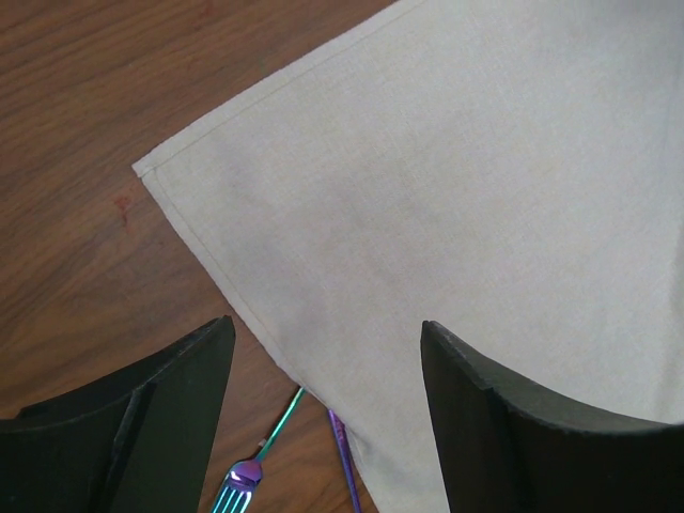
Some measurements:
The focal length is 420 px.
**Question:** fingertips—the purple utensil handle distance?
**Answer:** Around 19.2 centimetres, I'd say.

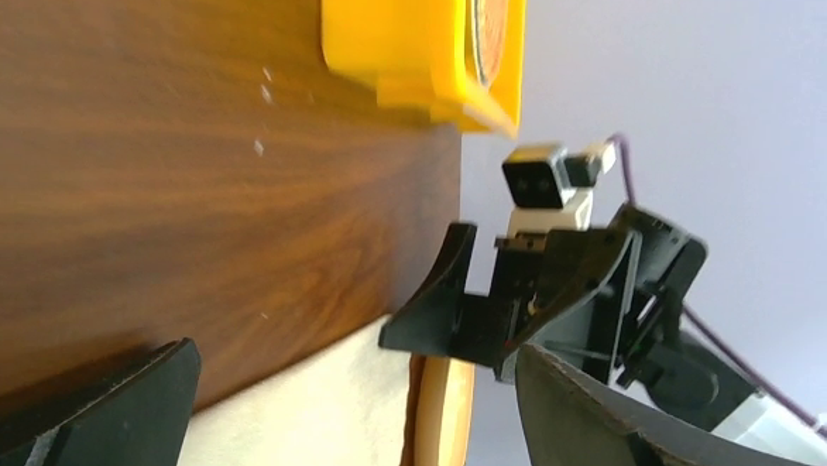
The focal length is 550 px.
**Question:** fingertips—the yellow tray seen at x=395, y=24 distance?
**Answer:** Around 13.5 centimetres, I'd say.

